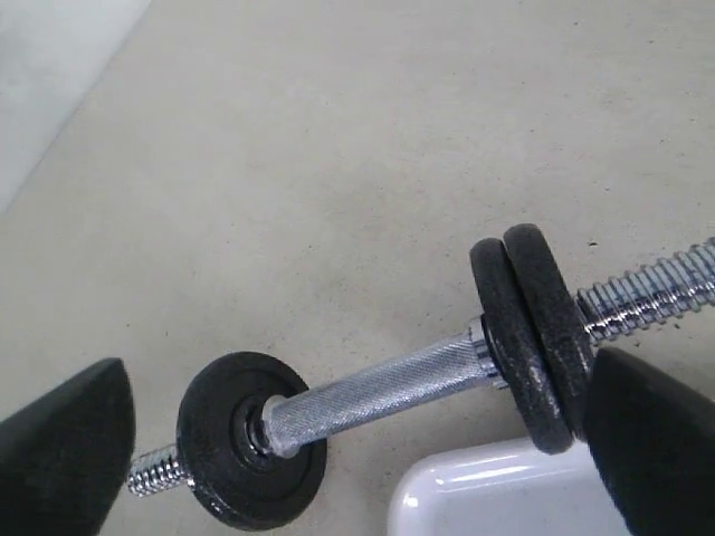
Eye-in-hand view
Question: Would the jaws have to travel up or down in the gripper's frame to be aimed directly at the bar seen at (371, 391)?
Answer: down

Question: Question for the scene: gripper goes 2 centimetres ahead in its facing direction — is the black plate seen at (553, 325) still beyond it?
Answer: yes

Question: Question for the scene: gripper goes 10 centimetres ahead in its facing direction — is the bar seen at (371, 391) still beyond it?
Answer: no

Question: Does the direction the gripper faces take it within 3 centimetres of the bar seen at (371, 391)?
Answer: no

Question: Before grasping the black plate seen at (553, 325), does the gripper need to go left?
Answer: no

